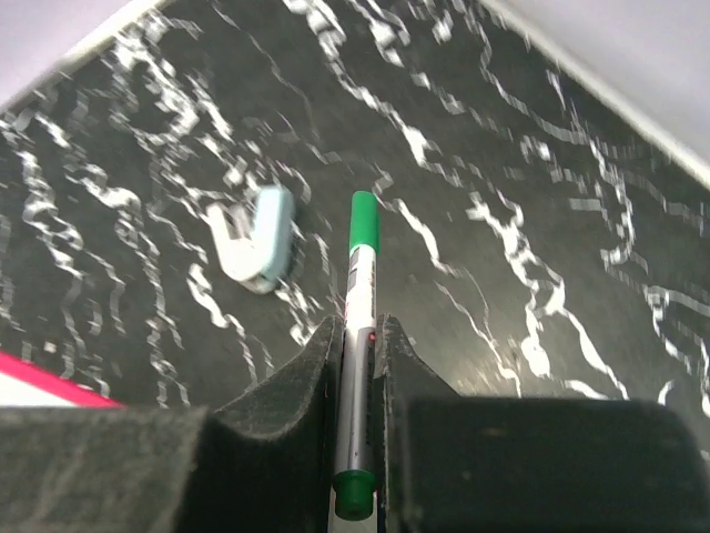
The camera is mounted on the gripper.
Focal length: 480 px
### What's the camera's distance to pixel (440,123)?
Depth: 12.9 inches.

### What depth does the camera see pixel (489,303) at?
Estimated at 10.7 inches.

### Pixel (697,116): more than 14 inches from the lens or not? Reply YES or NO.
NO

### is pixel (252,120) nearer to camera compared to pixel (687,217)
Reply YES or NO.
NO

